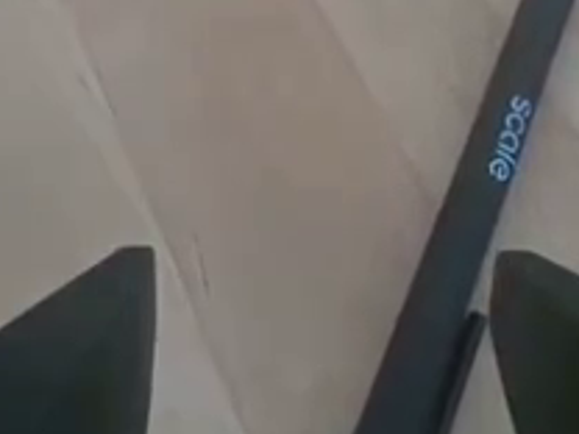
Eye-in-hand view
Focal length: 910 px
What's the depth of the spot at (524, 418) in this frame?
101 millimeters

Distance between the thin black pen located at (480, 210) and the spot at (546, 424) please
68 millimeters

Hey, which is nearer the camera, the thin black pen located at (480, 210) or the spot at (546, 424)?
the spot at (546, 424)

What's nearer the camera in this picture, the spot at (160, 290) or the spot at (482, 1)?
the spot at (160, 290)

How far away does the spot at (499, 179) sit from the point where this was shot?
162 millimeters

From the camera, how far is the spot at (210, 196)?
166 millimeters

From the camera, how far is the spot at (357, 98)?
176 millimeters

